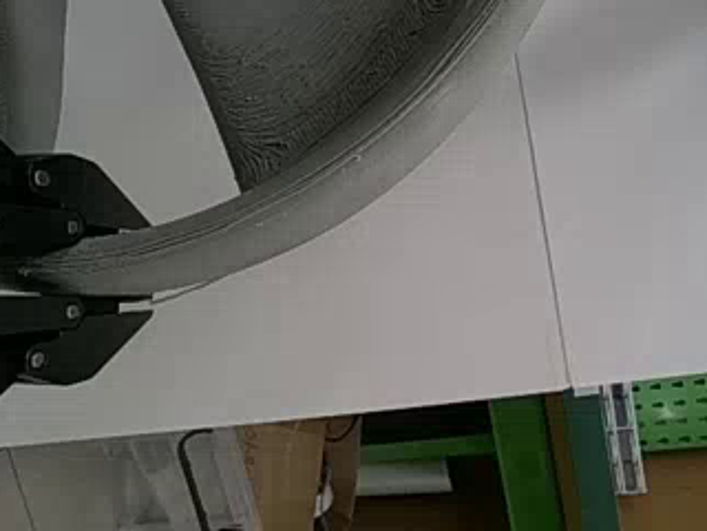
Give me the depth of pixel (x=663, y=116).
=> ~34.6 cm
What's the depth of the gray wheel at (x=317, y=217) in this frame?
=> ~10.9 cm
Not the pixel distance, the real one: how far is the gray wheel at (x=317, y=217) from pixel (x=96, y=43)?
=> ~43.2 cm
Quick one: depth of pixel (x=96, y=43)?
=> ~42.6 cm
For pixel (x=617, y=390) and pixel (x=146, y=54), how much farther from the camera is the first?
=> ~67.5 cm
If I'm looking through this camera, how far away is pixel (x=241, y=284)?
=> ~44.0 cm
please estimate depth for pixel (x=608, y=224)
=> ~36.6 cm
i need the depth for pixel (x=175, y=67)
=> ~41.5 cm
